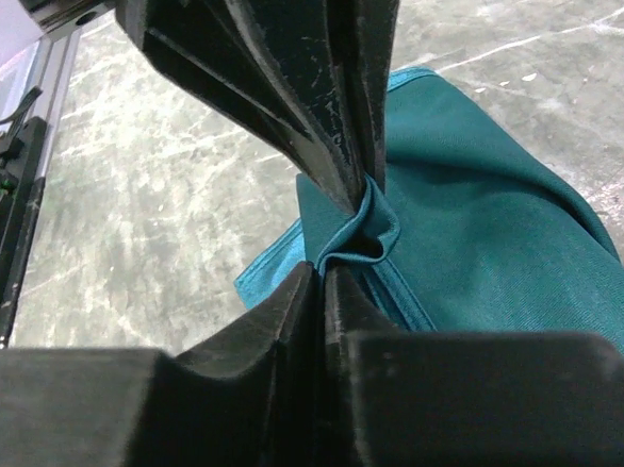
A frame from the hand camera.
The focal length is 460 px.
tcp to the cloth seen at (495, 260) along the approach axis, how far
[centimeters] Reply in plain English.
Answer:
Depth-wise, along the approach, the cloth lies in front of the fingers by 0.7 centimetres.
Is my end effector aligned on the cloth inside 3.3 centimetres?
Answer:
No.
